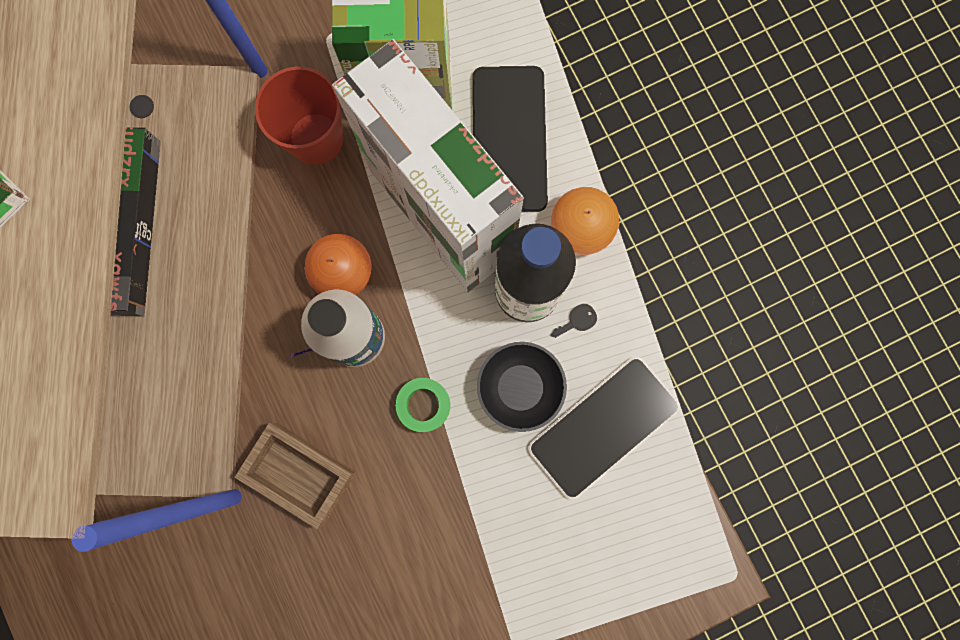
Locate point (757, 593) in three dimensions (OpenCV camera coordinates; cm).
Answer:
(26.8, 26.4, 80.2)

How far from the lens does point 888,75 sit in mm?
1499

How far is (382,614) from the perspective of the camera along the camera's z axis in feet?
2.629

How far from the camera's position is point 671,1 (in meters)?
1.519

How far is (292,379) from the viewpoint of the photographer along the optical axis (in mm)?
831

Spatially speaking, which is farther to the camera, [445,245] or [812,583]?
[812,583]

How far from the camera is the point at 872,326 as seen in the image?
4.725 ft

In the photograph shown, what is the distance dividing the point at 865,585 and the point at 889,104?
0.842 metres

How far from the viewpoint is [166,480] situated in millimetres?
809

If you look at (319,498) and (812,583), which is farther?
(812,583)

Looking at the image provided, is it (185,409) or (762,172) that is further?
(762,172)

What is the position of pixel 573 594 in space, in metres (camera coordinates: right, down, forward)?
(0.090, 0.265, 0.802)

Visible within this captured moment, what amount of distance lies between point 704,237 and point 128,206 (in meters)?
0.989

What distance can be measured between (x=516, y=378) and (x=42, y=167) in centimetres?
45.7

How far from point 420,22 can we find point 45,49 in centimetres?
28.2

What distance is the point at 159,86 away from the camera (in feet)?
2.825

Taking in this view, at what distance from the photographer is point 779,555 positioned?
4.566ft
